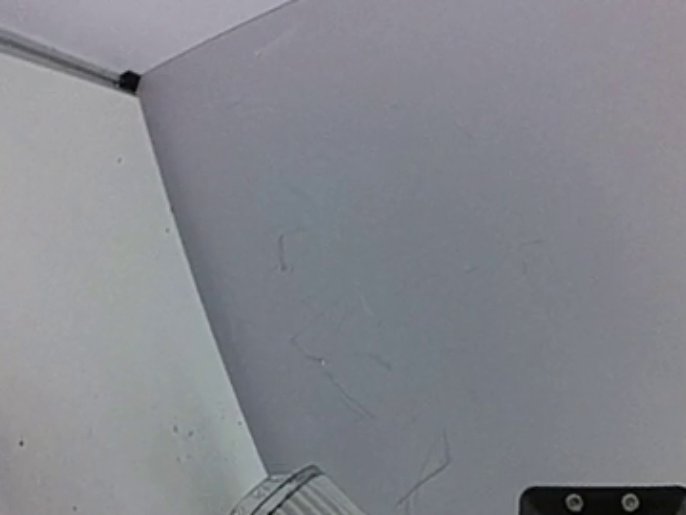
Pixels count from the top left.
### What's the depth of the spot at (x=201, y=14) in this frame?
0.758 m

### Please identify which of the spot at (x=18, y=58) and the spot at (x=195, y=170) is nearest the camera.
the spot at (x=18, y=58)

### Please estimate how far the spot at (x=242, y=403) lies from the spot at (x=197, y=237).
0.224 m

### Which lies at the greater depth: the spot at (x=58, y=281) or the spot at (x=242, y=403)?
the spot at (x=242, y=403)

